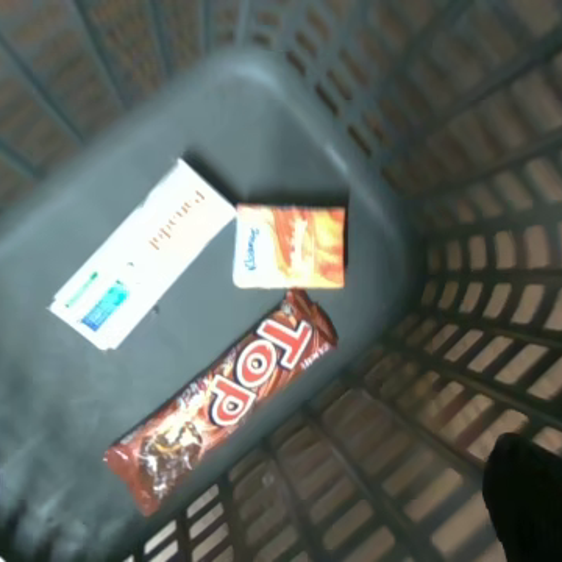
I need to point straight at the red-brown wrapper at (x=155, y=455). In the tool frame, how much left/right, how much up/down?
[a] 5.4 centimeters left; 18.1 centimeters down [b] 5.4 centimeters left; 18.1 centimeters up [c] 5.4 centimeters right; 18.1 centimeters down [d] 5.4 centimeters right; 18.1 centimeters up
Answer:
[a]
